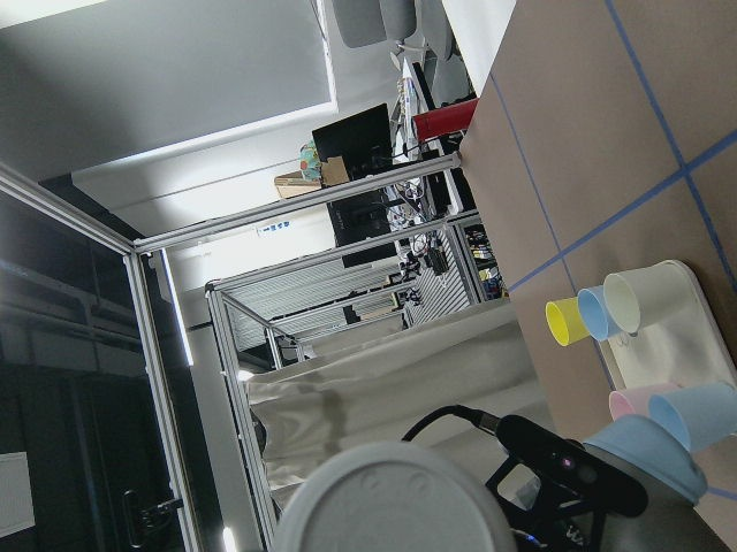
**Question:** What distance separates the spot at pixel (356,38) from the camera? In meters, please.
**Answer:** 2.990 meters.

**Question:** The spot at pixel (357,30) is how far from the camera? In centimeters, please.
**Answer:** 296.0 centimeters.

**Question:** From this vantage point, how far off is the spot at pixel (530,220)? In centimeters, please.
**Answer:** 110.3 centimeters.

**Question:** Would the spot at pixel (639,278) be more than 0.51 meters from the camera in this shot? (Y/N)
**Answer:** Y.

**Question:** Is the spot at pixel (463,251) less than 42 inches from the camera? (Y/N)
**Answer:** N.

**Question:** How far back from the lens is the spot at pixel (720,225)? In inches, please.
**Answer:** 22.7 inches.

